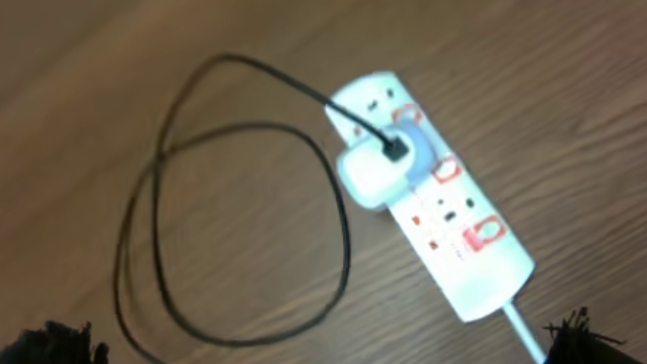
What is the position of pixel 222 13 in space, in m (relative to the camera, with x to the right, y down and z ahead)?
(-0.103, -0.172, 0.483)

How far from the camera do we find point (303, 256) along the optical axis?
40.4cm

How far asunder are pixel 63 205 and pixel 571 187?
48.0 cm

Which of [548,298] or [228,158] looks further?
[228,158]

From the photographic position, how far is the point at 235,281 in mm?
419

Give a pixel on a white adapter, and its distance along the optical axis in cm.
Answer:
(368, 179), 34.2 cm

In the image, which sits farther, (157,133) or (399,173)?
(157,133)

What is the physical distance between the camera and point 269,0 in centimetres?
47.0

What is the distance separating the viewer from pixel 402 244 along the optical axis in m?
0.38

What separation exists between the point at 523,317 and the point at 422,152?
5.54 inches

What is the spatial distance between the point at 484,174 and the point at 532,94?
7.5 cm

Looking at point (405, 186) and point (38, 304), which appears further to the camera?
point (38, 304)

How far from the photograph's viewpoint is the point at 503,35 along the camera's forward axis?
1.281 ft

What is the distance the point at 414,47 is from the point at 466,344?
0.807ft

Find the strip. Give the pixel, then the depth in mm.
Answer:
(452,215), 348 mm

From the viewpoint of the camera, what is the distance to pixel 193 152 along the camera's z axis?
46.0 centimetres

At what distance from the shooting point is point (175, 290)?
43.4 centimetres

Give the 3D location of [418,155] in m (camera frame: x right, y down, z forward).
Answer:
(0.067, -0.018, 0.334)

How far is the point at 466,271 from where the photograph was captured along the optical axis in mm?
337
